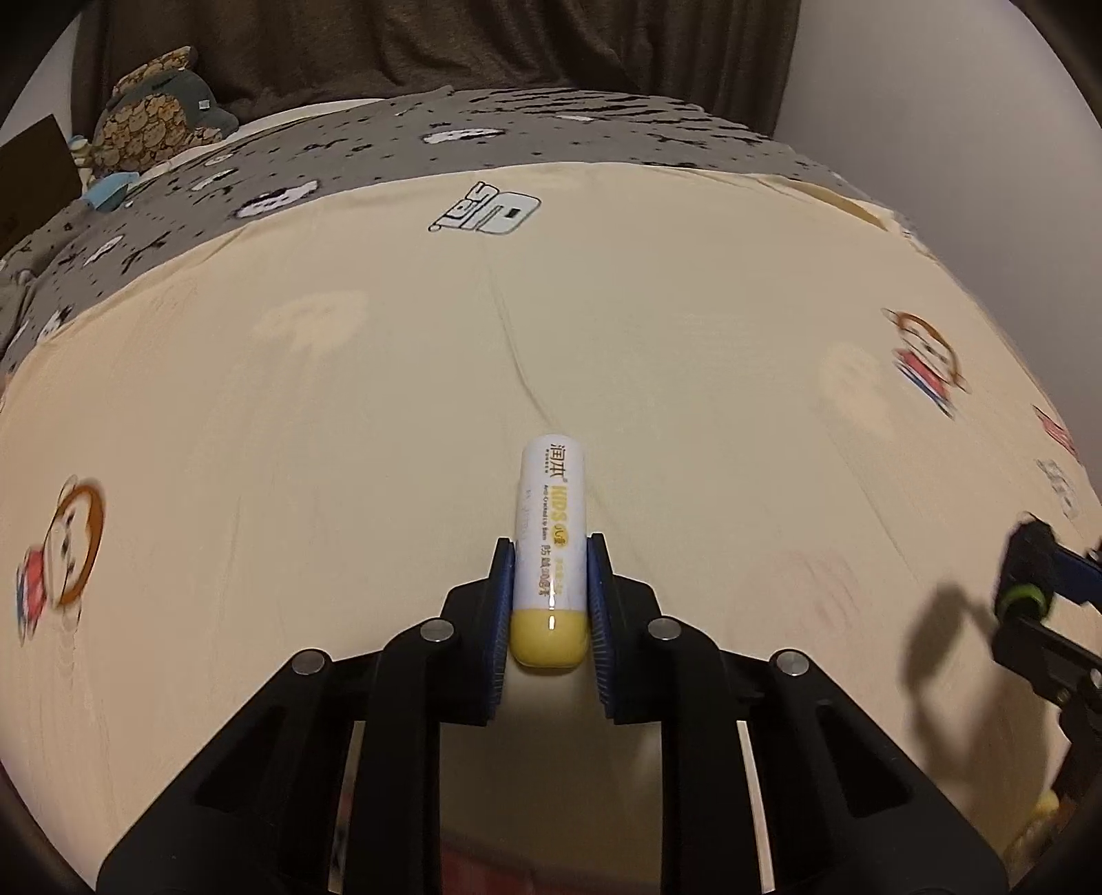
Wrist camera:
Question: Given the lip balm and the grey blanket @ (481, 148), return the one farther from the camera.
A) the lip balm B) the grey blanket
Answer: B

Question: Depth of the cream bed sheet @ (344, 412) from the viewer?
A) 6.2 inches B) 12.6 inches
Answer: A

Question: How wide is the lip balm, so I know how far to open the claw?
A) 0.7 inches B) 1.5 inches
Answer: A

